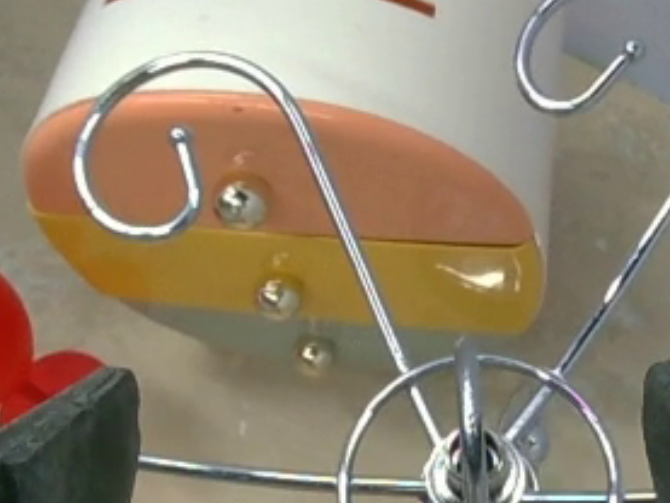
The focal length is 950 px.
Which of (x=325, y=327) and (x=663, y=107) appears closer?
(x=325, y=327)

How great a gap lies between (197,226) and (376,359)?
0.147m

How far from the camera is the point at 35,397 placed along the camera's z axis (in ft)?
1.711

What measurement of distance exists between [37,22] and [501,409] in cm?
45.9

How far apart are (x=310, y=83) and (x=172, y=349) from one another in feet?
0.941

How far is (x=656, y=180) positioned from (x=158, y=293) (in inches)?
12.24

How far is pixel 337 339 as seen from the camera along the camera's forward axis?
1.587 feet

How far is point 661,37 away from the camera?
58.3 centimetres

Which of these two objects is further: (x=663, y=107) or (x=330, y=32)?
(x=663, y=107)

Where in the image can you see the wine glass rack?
(468, 467)

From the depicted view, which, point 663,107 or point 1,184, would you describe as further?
point 1,184

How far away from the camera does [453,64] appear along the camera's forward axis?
0.356m

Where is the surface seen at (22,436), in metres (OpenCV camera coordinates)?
(-0.038, 0.022, 0.116)

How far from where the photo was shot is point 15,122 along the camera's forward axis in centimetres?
69.0

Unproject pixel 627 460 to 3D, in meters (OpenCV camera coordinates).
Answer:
(0.158, 0.113, 0.500)

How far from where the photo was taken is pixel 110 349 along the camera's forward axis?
0.589m

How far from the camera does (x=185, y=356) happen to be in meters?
0.577

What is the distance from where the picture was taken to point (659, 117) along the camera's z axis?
60.0 cm
